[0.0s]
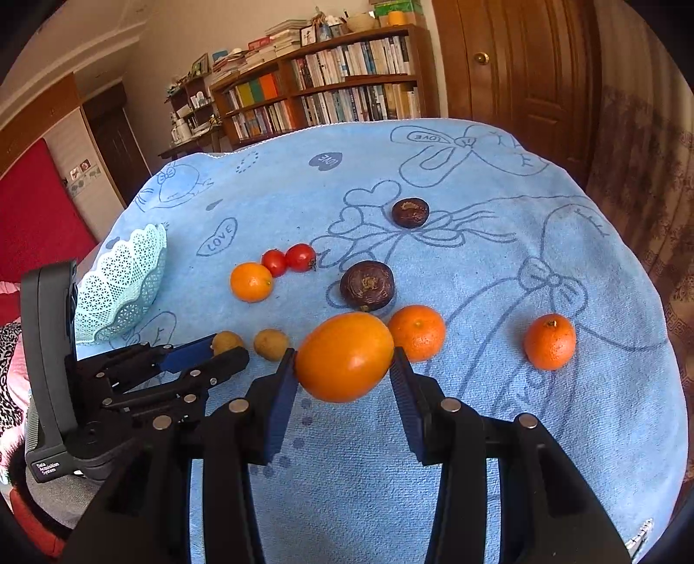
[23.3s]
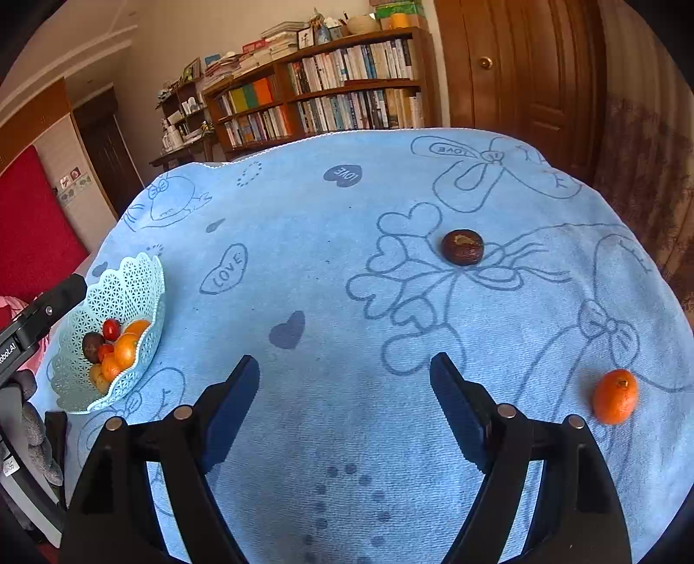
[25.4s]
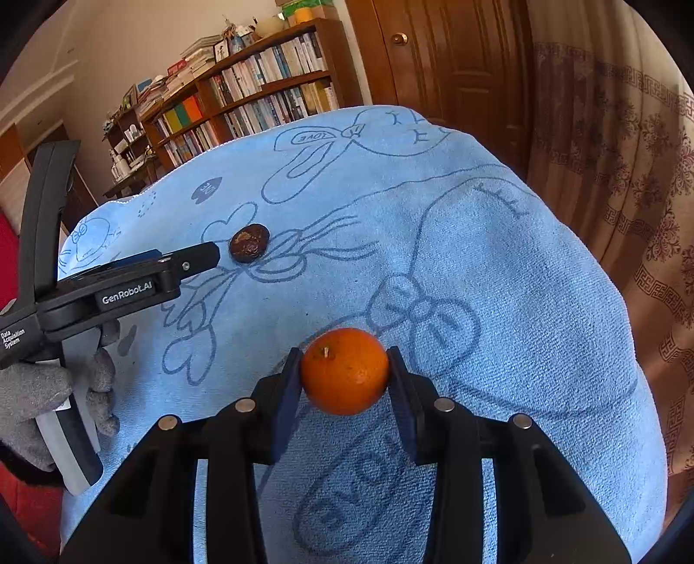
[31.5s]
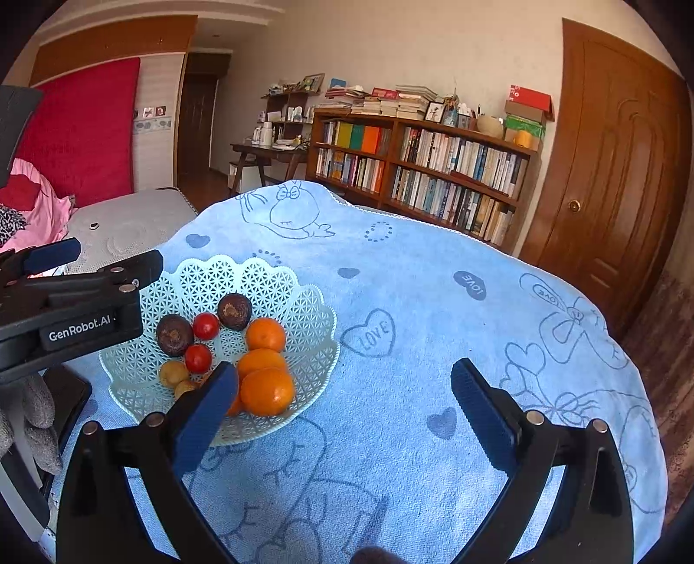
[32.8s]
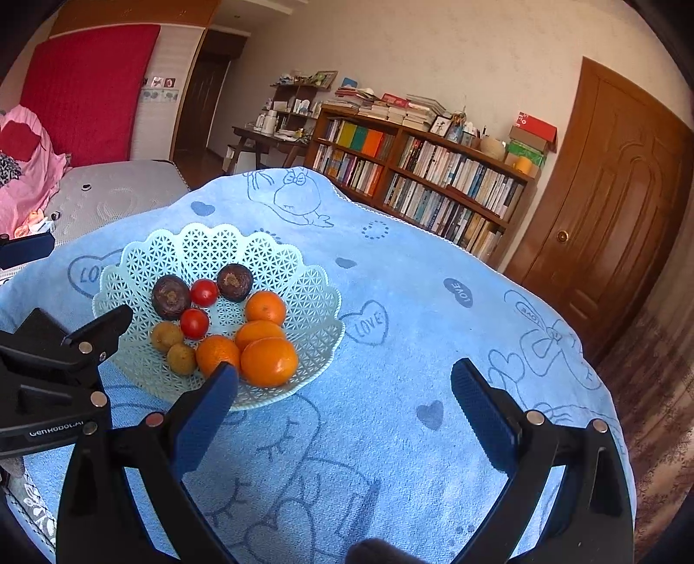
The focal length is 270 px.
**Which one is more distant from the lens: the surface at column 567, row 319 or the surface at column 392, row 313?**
surface at column 567, row 319

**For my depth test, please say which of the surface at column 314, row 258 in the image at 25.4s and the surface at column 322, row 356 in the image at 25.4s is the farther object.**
surface at column 314, row 258 in the image at 25.4s

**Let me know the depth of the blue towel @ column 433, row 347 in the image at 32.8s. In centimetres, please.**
30.9

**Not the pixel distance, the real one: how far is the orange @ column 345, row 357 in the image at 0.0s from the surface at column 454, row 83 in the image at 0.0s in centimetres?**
147.5

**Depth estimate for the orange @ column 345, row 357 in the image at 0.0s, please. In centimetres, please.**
10.0

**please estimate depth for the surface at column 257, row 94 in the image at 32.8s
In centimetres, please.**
290.9

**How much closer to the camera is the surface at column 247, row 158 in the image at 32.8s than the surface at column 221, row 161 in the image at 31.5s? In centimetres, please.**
134.0

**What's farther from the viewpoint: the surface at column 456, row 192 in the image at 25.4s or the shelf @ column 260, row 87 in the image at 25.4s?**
shelf @ column 260, row 87 in the image at 25.4s

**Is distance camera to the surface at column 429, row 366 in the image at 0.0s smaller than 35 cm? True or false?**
True.

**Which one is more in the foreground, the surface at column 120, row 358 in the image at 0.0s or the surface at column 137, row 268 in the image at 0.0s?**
surface at column 120, row 358 in the image at 0.0s

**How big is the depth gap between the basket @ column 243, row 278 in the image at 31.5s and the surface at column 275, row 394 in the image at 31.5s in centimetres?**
12.2

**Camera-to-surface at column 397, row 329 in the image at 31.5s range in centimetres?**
31.4

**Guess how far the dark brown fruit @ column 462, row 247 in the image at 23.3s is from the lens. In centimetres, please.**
21.9

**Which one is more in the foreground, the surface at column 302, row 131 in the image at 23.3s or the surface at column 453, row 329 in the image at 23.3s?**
surface at column 453, row 329 in the image at 23.3s

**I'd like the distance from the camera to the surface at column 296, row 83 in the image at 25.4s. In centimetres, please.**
95.4

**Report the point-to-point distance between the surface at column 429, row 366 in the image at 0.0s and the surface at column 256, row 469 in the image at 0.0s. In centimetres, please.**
13.5

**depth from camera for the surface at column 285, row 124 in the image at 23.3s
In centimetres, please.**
143.9

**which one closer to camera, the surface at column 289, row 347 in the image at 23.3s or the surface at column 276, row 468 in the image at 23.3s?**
surface at column 276, row 468 in the image at 23.3s

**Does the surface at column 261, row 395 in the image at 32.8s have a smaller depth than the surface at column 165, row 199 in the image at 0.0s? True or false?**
True.

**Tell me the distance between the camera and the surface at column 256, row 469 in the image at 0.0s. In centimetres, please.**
13.5

